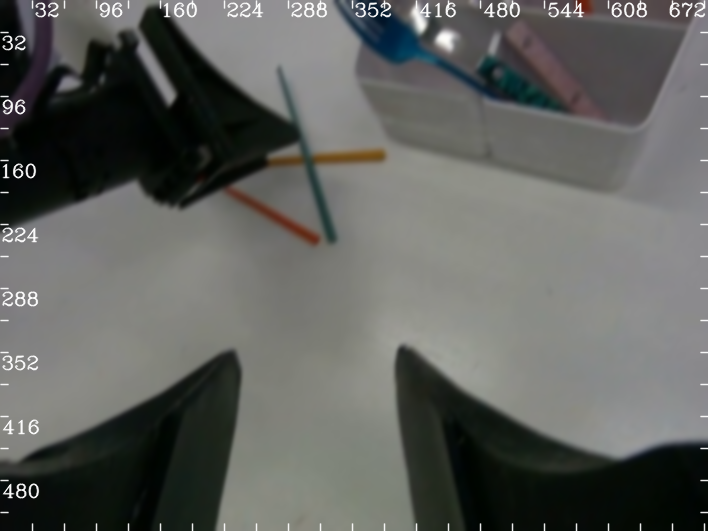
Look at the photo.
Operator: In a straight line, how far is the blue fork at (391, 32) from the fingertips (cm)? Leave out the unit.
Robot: 20.9
